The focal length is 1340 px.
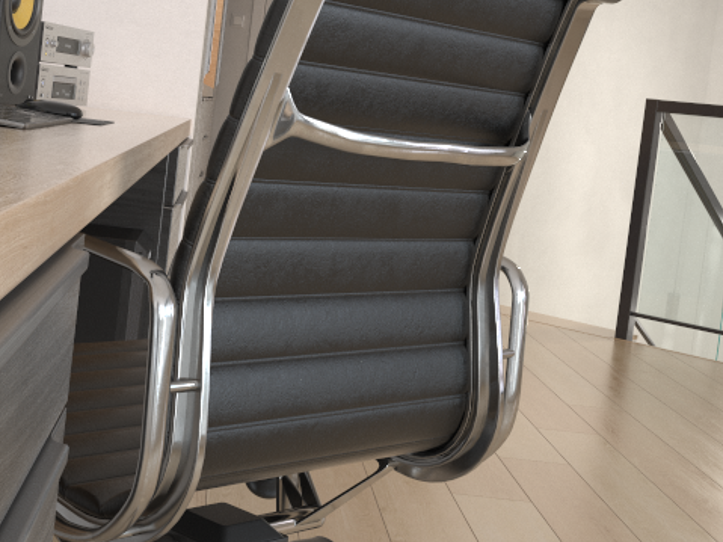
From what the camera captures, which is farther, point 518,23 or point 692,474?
point 692,474

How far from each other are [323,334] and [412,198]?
0.17 meters

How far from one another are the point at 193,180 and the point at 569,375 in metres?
1.47

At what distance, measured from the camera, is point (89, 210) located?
957 mm

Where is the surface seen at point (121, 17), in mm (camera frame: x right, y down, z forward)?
(-592, -627, 3246)

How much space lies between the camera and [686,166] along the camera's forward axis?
18.2ft

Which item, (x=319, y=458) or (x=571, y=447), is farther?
(x=571, y=447)

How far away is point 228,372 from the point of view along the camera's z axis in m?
1.24

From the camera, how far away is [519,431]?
3744mm

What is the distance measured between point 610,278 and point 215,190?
21.6 feet

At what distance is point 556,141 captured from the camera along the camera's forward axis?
6903 millimetres

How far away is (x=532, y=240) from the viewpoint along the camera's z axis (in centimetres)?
688

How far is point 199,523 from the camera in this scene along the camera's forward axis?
4.80ft

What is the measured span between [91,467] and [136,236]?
4.20 ft

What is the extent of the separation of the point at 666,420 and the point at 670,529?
1.20 meters

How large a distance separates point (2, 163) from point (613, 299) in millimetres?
6939

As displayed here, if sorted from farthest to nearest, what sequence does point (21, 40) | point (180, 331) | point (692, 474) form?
1. point (692, 474)
2. point (21, 40)
3. point (180, 331)

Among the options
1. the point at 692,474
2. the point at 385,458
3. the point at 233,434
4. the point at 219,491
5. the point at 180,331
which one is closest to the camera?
the point at 180,331

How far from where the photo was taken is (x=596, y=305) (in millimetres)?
7492

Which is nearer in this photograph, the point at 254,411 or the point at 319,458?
the point at 254,411

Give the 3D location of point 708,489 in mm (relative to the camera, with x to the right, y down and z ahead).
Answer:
(833, 525, 3381)

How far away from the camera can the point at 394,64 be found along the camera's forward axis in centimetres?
127

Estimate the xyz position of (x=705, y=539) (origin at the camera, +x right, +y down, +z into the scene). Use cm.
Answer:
(72, 56, 295)
